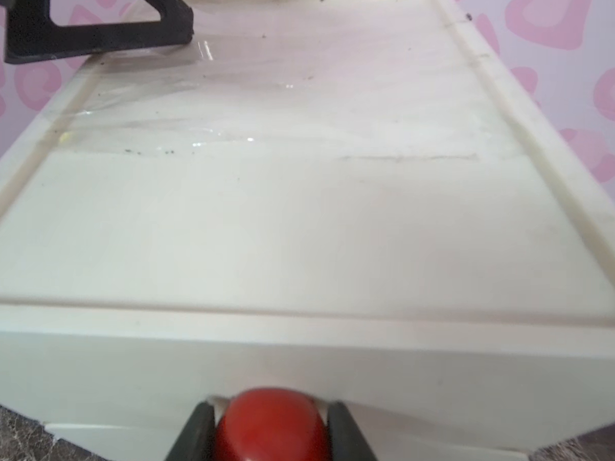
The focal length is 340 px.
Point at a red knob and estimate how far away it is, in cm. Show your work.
Position in the image: (270, 440)
Endpoints: (214, 457), (329, 459)
Span in pixels = √((329 − 214)² + (459 − 457)²) = 115 px
Physical span ≈ 2.5 cm
Depth = focal length × physical span / span in pixels = 340 × 2.5 / 115 = 7.4 cm
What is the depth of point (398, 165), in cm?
11.1
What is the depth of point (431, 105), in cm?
13.0
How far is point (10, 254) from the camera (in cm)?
9.1
